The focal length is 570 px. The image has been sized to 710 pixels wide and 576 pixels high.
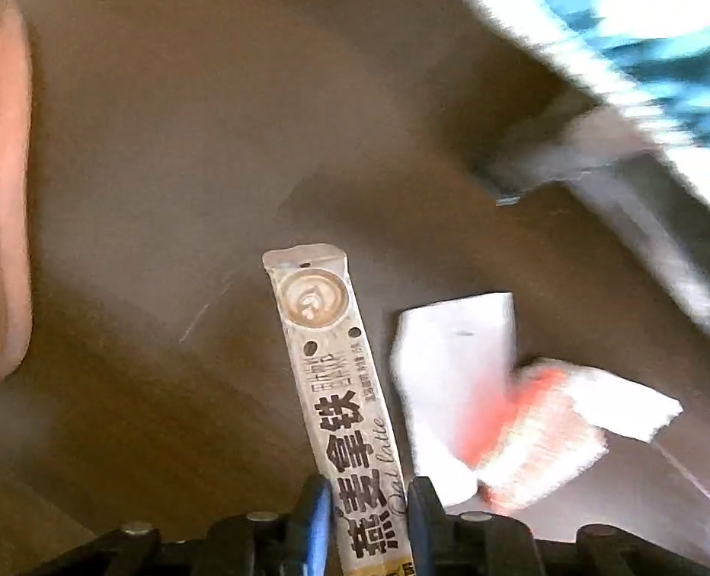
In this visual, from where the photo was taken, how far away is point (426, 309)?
1.181 ft

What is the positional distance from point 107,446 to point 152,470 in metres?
0.03

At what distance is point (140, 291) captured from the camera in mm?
326

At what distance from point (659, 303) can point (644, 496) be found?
0.528ft

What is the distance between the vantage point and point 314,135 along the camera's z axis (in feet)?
1.13

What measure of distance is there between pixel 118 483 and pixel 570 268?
338 millimetres

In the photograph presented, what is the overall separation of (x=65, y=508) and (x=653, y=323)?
44.6 centimetres

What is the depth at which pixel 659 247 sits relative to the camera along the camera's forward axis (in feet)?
0.98

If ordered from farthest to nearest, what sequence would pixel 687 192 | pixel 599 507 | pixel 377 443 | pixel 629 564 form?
pixel 599 507, pixel 687 192, pixel 377 443, pixel 629 564

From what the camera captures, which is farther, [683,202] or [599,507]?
[599,507]

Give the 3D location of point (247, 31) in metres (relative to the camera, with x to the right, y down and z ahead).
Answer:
(-0.068, -0.165, 0.334)

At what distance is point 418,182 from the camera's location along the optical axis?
358mm

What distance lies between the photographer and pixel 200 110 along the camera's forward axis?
12.99 inches

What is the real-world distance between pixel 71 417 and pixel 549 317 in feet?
1.06

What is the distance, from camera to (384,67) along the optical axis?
1.156ft

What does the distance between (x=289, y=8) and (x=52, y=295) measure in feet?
0.76

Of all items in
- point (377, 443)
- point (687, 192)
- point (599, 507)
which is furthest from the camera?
point (599, 507)

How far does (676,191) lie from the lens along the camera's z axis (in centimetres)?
27.8

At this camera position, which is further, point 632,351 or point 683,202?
point 632,351

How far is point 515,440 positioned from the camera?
0.35 m

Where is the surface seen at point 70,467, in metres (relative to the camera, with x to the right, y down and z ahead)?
(-0.182, 0.110, 0.318)

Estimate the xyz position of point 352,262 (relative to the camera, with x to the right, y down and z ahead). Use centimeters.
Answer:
(-0.2, -1.6, 35.2)
